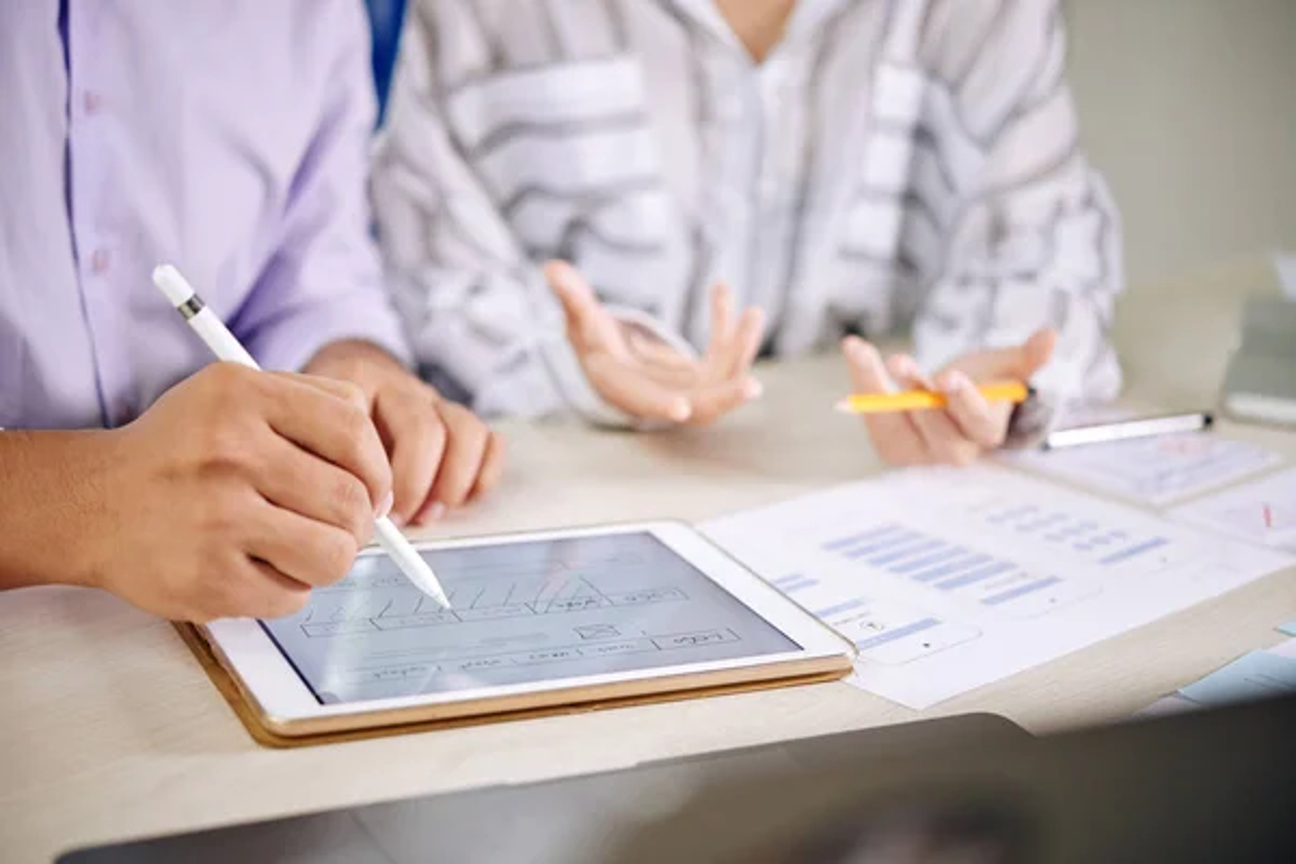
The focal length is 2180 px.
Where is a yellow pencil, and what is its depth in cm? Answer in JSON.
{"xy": [925, 398], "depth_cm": 101.8}
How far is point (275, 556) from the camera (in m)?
0.78
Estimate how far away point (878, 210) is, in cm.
130.3
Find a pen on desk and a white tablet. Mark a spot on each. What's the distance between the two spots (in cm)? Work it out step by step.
Pen on desk: pixel (240, 355), depth ≈ 81.4 cm
White tablet: pixel (523, 633), depth ≈ 79.2 cm
Offset across the image ≈ 14.8 cm
Depth offset = 81.4 − 79.2 = 2.2 cm
Distance = √(offset across the image² + depth offset²) = √(14.8² + 2.2²) = 15.0 cm
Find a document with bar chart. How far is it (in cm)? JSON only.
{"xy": [977, 571], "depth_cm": 87.7}
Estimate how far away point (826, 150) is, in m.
1.29
